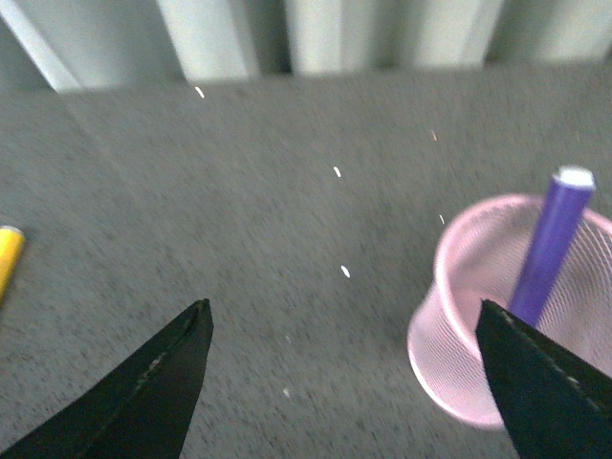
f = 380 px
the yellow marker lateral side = left
